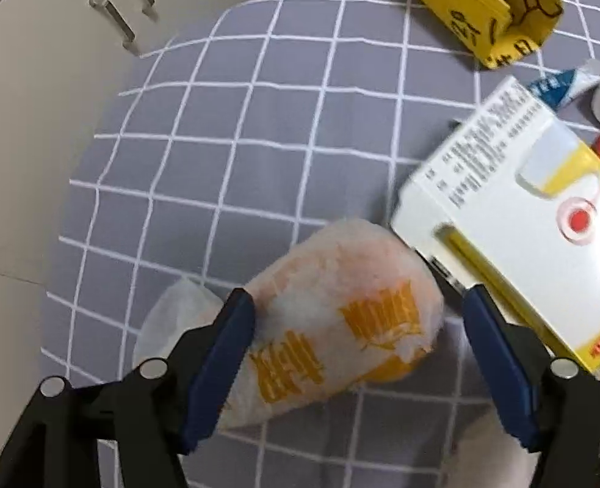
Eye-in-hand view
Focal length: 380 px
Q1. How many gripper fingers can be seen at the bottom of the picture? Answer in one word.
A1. Two

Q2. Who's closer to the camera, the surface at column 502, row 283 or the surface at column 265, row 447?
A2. the surface at column 502, row 283

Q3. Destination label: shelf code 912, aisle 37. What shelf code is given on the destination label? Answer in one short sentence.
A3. The shelf code is 912.

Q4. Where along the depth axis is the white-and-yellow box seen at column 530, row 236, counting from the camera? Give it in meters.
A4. about 0.100 m

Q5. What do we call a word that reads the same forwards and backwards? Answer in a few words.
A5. A palindrome

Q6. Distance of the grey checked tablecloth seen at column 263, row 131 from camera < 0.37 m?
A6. yes

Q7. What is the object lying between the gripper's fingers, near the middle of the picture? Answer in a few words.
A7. A translucent wrapper with orange print

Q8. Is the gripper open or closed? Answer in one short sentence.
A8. The gripper is open.

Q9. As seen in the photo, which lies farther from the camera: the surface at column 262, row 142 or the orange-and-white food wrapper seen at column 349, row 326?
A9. the surface at column 262, row 142

